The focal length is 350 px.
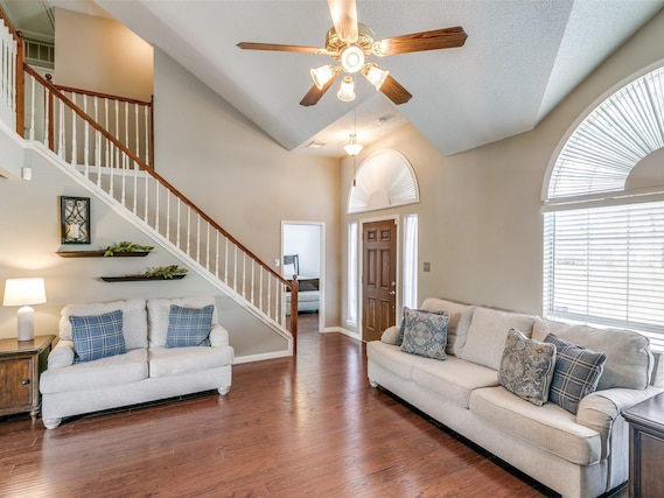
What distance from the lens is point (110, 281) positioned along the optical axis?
4.14 metres

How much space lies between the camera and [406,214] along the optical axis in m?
5.24

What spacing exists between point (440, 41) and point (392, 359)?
9.36 feet

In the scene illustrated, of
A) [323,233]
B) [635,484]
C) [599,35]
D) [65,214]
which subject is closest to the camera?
[635,484]

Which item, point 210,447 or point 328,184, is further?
point 328,184

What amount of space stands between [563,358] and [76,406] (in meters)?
4.18

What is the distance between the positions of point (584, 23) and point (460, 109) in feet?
3.88

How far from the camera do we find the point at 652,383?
254 cm

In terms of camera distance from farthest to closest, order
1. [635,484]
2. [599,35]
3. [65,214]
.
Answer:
[65,214] > [599,35] > [635,484]

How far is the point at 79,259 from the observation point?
4.02m

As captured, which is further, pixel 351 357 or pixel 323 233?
pixel 323 233

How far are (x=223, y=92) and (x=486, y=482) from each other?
588 centimetres

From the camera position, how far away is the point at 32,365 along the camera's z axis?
3228mm

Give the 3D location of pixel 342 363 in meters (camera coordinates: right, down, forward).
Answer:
(0.15, 1.63, 4.91)

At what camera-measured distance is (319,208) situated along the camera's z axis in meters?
6.62

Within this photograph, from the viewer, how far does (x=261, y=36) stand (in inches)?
147

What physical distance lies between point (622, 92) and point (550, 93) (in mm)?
509

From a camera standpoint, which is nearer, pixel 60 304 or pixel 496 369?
pixel 496 369

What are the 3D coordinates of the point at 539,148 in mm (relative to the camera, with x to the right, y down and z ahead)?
(2065, -999, 3469)

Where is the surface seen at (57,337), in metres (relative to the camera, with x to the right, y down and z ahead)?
(-3.08, 1.00, 3.83)

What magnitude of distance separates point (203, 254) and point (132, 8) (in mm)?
3419

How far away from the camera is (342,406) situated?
3.55 metres

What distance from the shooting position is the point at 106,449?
109 inches
